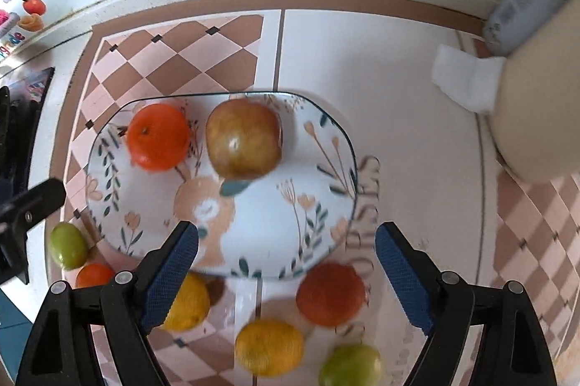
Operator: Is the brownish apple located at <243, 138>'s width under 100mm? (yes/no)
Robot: Yes.
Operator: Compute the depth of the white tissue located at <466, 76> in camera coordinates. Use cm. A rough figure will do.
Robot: About 22cm.
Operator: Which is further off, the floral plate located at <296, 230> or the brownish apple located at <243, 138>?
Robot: The floral plate is farther.
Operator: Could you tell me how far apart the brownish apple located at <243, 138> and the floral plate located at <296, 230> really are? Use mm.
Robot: It comes to 93mm.
